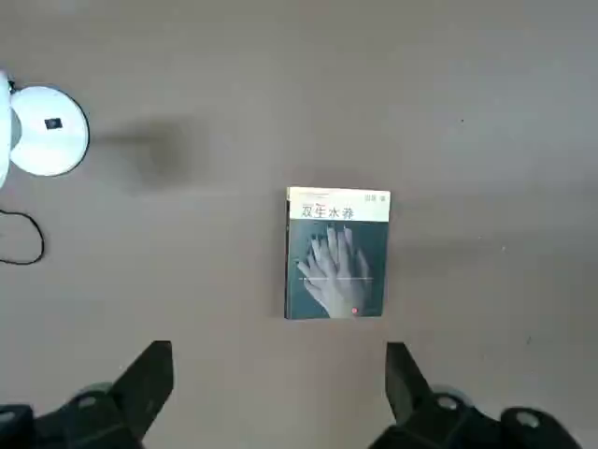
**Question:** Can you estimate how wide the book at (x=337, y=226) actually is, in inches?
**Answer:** About 6.5 inches

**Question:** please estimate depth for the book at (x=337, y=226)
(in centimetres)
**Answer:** About 58.1 centimetres

